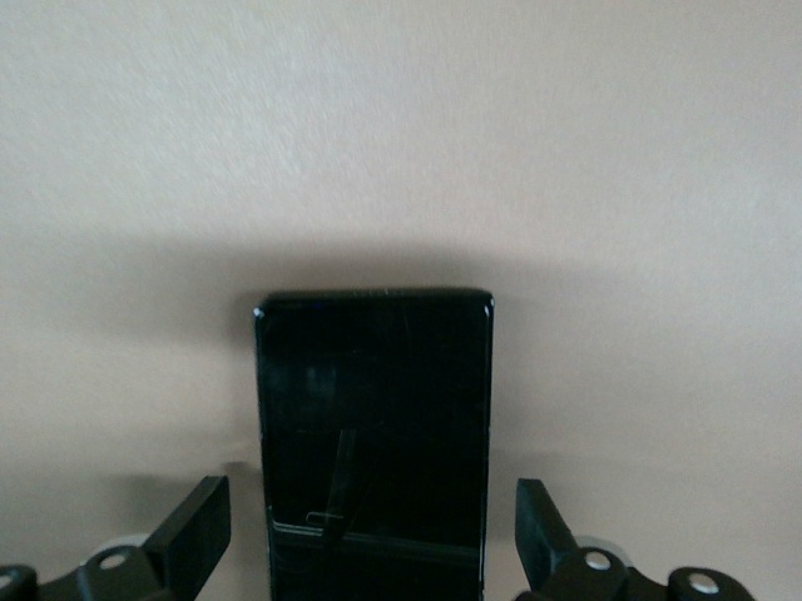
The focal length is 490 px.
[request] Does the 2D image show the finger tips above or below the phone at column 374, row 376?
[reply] below
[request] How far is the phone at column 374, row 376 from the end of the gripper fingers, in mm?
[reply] 53
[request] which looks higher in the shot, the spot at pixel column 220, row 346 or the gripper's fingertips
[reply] the spot at pixel column 220, row 346
